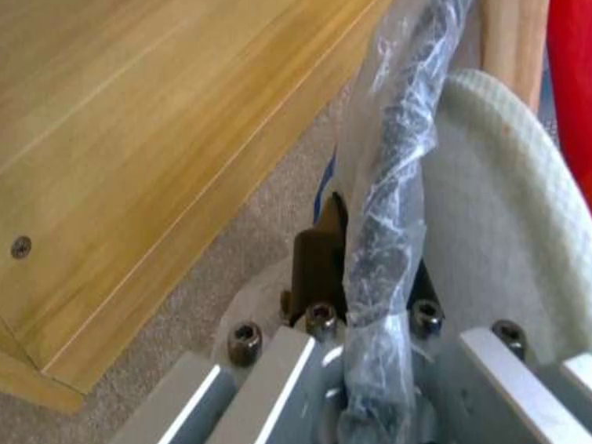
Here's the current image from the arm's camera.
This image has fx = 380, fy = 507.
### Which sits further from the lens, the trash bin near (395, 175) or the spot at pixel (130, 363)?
It would be the spot at pixel (130, 363).

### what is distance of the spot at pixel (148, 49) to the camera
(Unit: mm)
About 368 millimetres from the camera.

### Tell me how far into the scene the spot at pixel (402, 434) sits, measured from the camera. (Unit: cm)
The spot at pixel (402, 434) sits about 9.0 centimetres away.

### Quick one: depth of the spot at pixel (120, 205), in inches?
The camera is 12.2 inches from the spot at pixel (120, 205).

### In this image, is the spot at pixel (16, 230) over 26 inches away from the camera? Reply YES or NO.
NO

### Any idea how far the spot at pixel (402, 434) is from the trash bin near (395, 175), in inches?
They're about 2.0 inches apart.

